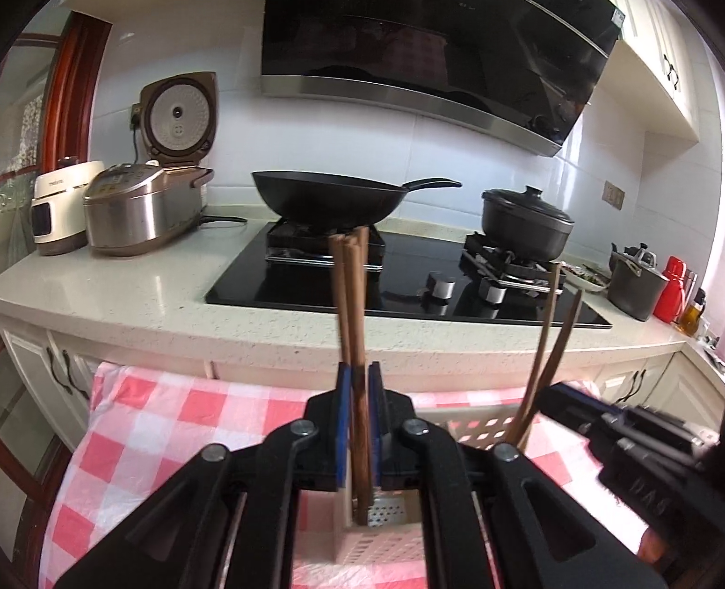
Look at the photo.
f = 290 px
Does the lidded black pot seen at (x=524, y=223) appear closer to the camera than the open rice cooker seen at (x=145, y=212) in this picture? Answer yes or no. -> no
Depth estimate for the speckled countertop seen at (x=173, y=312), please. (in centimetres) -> 32.4 cm
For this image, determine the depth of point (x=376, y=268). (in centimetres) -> 52.3 cm
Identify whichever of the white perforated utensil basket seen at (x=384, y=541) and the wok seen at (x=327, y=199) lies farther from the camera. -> the wok
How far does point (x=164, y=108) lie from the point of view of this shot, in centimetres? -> 52.7 cm
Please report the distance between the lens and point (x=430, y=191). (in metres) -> 0.844 m
